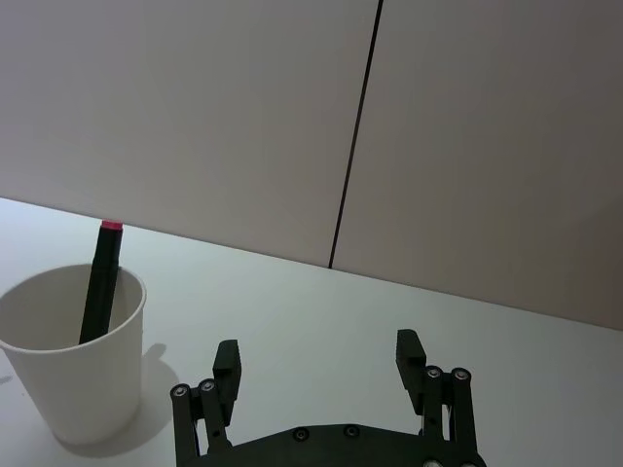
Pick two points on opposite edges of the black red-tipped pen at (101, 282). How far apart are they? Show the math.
Physical size ≈ 2.0 cm
Opposite edges: (89, 281), (115, 285)
Size in the image = √((115 - 89)² + (285 - 281)²) = 26 px
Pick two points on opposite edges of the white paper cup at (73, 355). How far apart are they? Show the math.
Physical size ≈ 14.7 cm
Opposite edges: (73, 266), (73, 445)
Size in the image = 445 - 266 = 179 px
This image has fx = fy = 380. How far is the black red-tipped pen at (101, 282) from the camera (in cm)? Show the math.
Distance from the camera = focal length · physical size / size in the image = 380 · 2.0 / 26 = 29.2 cm
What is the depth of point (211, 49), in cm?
46.6
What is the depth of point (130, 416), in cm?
33.4
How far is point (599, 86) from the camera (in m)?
0.425
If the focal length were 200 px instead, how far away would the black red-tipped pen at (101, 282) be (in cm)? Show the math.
Distance from the camera = focal length · physical size / size in the image = 200 · 2.0 / 26 = 15.4 cm
